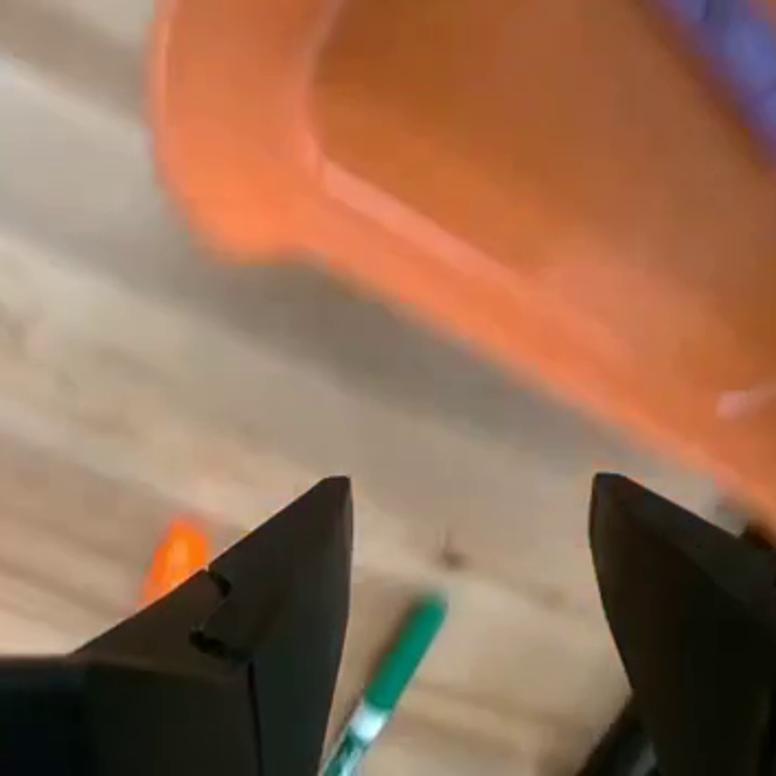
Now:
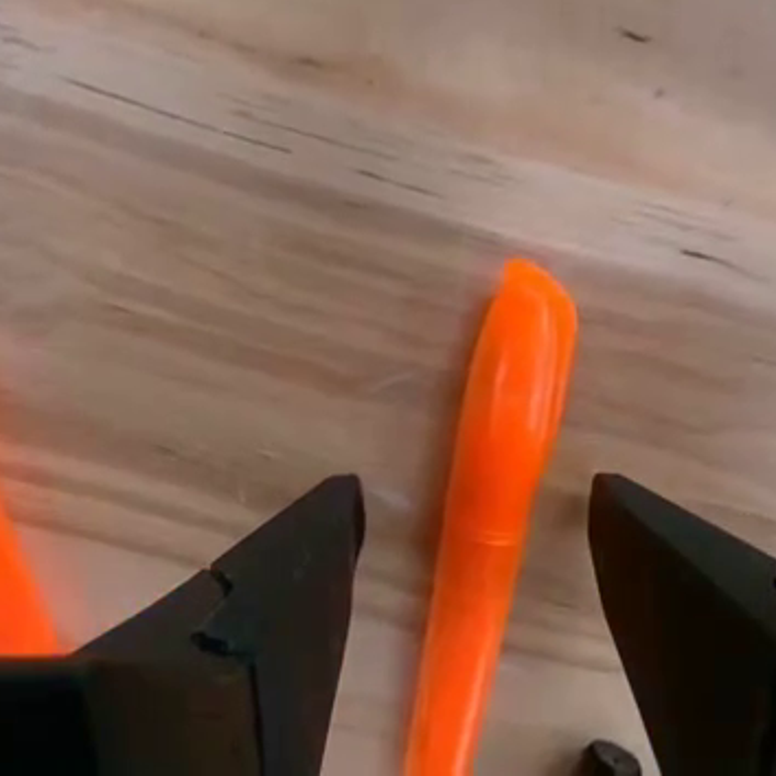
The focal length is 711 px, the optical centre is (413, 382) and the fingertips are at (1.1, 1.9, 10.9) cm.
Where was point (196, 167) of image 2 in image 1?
[44, 457]
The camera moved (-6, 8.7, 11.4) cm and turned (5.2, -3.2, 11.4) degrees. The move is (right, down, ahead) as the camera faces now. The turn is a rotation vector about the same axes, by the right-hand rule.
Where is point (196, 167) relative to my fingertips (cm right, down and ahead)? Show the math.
Match in image 1: (44, 457)
Lens distortion: small
With the camera's turn undone = (44, 457) rotated by (-5.2, 3.2, -11.4) degrees = (115, 587)
Parallax in y = 587 - 167 = 420 px
Pixels from centre = 587 - 382 = 205 px
Depth = (focal length * move down - pixels from centre * move ahead) / parallax = (711 * 8.7 - 205 * 11.4) / 420 = (6185.7 - 2337) / 420 = 3848.7 / 420 = 9.2 cm
Right of the camera = (x - centre x) * depth / focal length = (196 - 413) * 9.2 / 711 = -2.8 cm
Down from the camera = (y - centre y) * depth / focal length = (167 - 382) * 9.2 / 711 = -2.8 cm
Offset = (right, down, depth) - fingertips = (-2.8, -2.8, 9.2) - (1.1, 1.9, 10.9) = (-3.9, -4.7, -1.7) cm
Between the fingers? no
